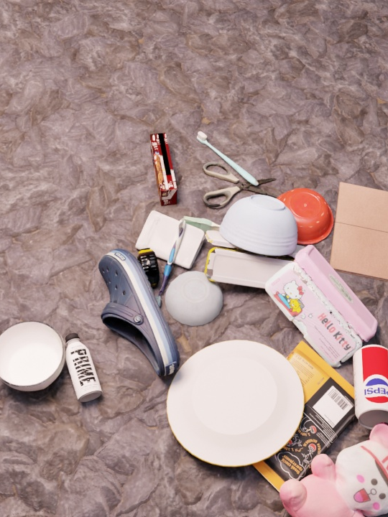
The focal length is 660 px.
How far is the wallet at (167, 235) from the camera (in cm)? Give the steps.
Endpoints: (142, 226), (199, 251)
True span ≈ 11.7 cm
Span in the image = √((199 − 142)² + (251 − 226)²) = 62 px
Depth = focal length × true span / span in the image = 660 × 11.7 / 62 = 124.5 cm
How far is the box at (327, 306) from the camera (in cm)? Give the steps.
Endpoints: (285, 264), (358, 349)
True span ≈ 20.2 cm
Span in the image = √((358 − 285)² + (349 − 264)²) = 112 px
Depth = focal length × true span / span in the image = 660 × 20.2 / 112 = 119.0 cm
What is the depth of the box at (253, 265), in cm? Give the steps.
Endpoints: (206, 232), (291, 261)
True span ≈ 16.7 cm
Span in the image = √((291 − 206)² + (261 − 232)²) = 90 px
Depth = focal length × true span / span in the image = 660 × 16.7 / 90 = 122.5 cm
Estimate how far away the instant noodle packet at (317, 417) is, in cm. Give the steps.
Endpoints: (337, 371), (253, 466)
True span ≈ 21.4 cm
Span in the image = √((337 − 253)² + (466 − 371)²) = 127 px
Depth = focal length × true span / span in the image = 660 × 21.4 / 127 = 111.2 cm
